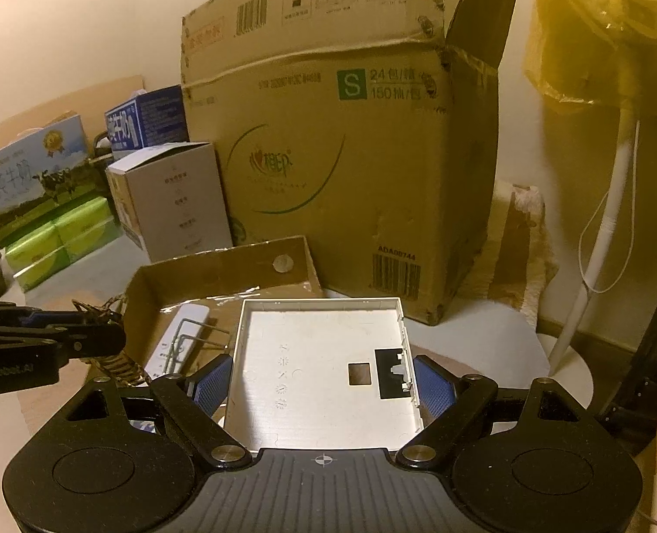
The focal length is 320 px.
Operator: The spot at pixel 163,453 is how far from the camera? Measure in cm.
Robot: 5.0 centimetres
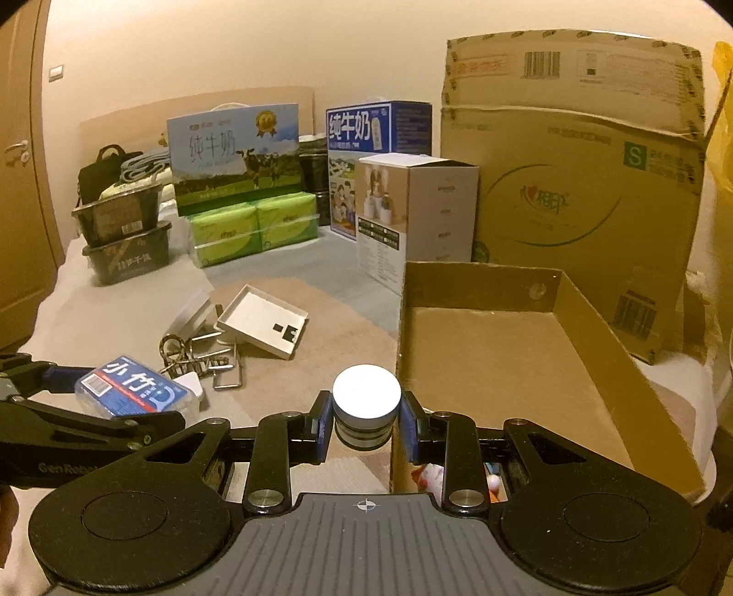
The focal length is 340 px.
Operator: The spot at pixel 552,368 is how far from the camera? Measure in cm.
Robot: 32.4 centimetres
